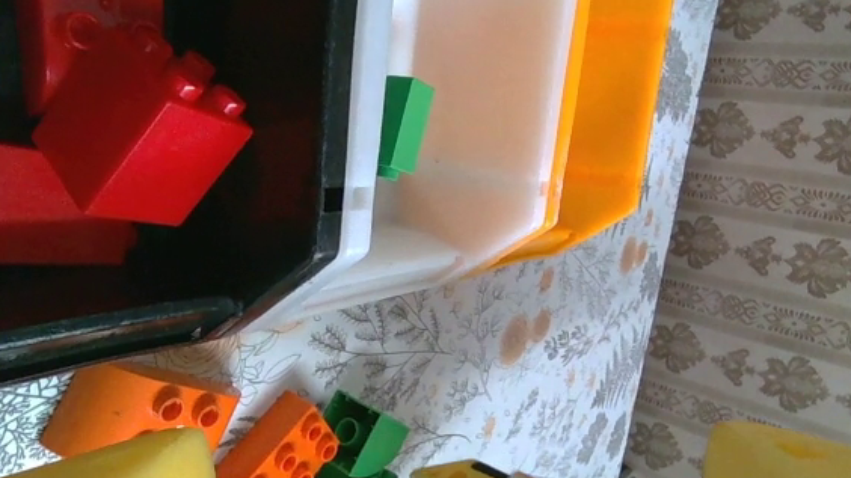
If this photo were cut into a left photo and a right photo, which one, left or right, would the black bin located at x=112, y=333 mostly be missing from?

right

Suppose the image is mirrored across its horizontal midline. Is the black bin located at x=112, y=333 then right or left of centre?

left

